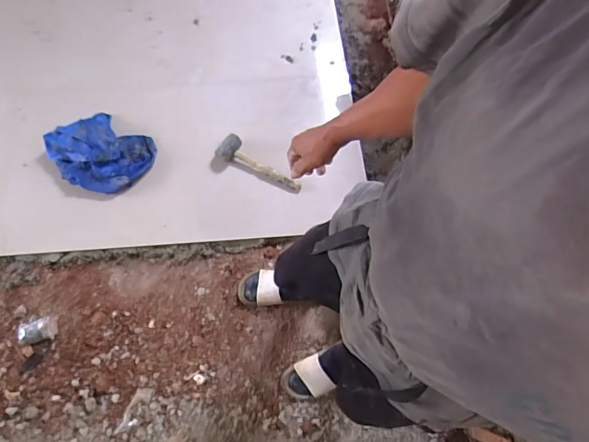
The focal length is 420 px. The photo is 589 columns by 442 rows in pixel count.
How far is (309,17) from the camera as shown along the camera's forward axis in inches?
64.72

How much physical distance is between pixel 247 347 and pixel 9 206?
889 millimetres

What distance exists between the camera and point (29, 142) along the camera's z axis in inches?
51.45

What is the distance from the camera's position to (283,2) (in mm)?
1699

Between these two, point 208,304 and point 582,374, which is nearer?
point 582,374

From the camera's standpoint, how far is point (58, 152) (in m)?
1.279

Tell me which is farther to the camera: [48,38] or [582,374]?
[48,38]

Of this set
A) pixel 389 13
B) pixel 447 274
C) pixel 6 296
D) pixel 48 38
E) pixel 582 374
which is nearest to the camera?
pixel 582 374

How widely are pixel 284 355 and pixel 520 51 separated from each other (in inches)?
45.67

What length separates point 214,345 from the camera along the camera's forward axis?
1.245 metres

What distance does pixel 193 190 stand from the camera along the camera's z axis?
1344 millimetres

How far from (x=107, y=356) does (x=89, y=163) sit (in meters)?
0.612

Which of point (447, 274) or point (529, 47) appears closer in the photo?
point (529, 47)

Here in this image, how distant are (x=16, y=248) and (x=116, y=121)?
53.7 cm

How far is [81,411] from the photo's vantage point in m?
1.115

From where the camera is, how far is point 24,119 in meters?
1.306

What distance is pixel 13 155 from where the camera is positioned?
1.283 metres

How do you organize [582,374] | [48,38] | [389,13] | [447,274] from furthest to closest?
[389,13] > [48,38] > [447,274] > [582,374]

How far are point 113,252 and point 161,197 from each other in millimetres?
235

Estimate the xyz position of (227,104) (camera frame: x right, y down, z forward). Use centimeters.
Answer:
(-25.1, -41.8, 151.5)

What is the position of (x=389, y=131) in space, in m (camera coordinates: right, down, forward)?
(0.110, -0.107, 0.537)

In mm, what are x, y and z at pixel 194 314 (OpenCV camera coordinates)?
(-312, 289, 1260)

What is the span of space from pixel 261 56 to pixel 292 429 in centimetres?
126.3
